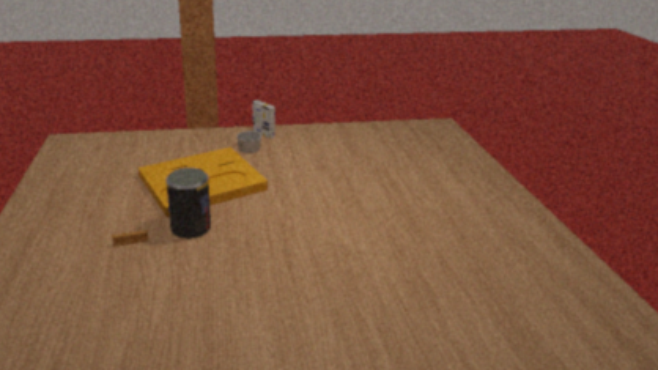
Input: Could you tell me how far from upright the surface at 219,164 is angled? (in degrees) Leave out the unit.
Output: 89
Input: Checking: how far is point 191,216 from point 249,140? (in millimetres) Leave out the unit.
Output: 359
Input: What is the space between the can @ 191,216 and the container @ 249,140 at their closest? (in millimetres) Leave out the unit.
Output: 287
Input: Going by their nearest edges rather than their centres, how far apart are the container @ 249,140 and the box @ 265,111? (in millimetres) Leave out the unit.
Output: 45
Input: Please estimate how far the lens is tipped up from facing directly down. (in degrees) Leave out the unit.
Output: 61
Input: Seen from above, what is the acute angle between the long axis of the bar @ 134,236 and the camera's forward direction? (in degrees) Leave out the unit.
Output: 67
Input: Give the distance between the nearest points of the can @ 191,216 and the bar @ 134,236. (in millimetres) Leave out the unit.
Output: 41
